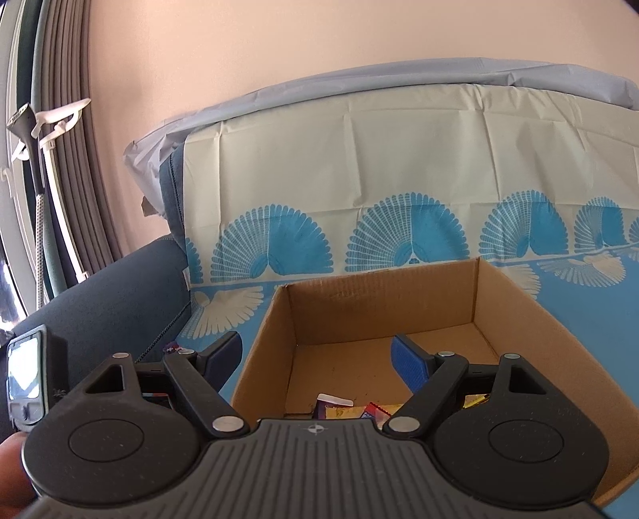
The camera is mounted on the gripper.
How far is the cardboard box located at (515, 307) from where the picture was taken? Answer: Approximately 0.278 metres.
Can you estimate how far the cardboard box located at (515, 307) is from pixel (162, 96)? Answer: Approximately 1.040 metres.
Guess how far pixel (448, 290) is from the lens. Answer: Approximately 0.381 metres.
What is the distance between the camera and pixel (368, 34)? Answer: Approximately 0.639 metres.
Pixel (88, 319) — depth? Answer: Approximately 0.353 metres.
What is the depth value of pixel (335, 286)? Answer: Approximately 0.390 metres.
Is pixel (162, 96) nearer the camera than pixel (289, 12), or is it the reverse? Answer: Pixel (289, 12).
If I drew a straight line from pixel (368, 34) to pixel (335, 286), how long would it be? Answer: Approximately 0.729 metres.
